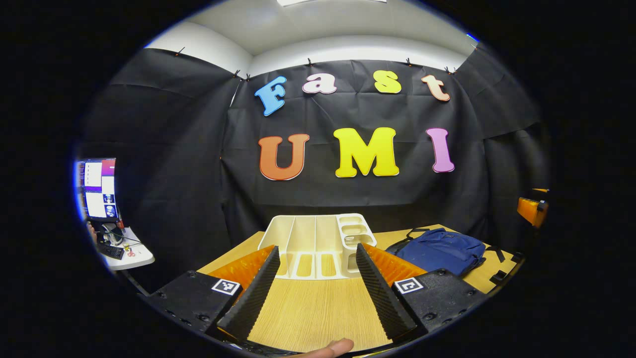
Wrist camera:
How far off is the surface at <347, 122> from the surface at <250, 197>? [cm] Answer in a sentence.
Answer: The segment joining the surface at <250, 197> and the surface at <347, 122> has a length of 74.4 cm.
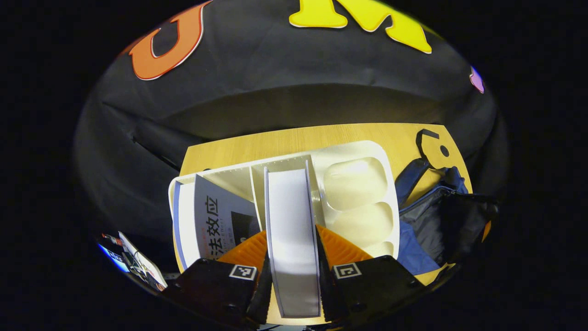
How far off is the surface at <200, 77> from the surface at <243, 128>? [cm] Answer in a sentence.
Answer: The segment joining the surface at <243, 128> and the surface at <200, 77> has a length of 23.2 cm.
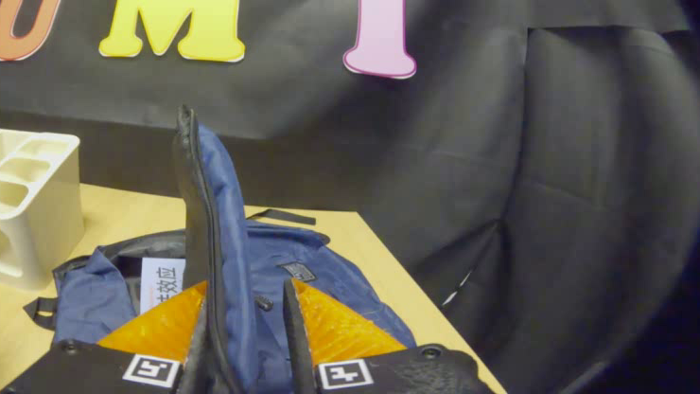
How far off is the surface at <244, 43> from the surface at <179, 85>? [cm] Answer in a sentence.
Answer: The segment joining the surface at <179, 85> and the surface at <244, 43> has a length of 17.2 cm.
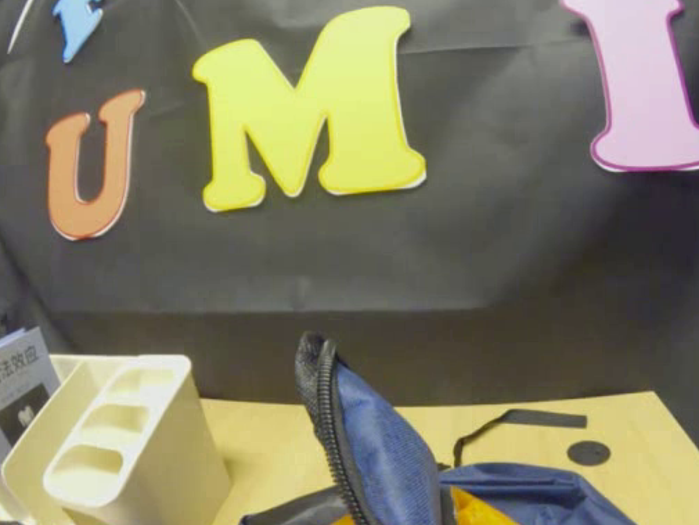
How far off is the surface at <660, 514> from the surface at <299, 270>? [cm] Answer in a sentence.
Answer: The segment joining the surface at <299, 270> and the surface at <660, 514> has a length of 56.8 cm.
